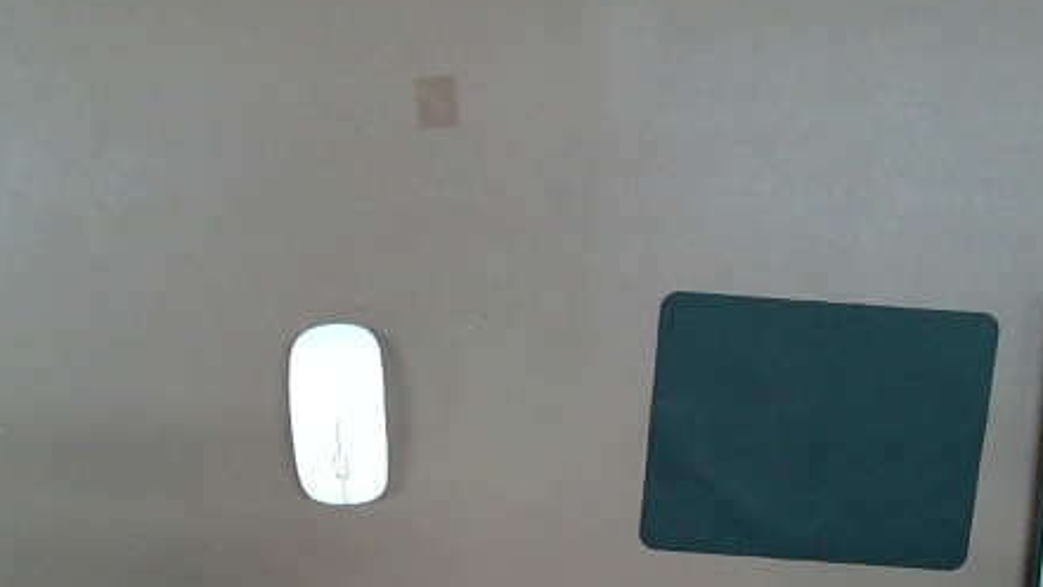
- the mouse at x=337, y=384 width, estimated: 2.2 in.
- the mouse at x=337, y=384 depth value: 22.1 in.
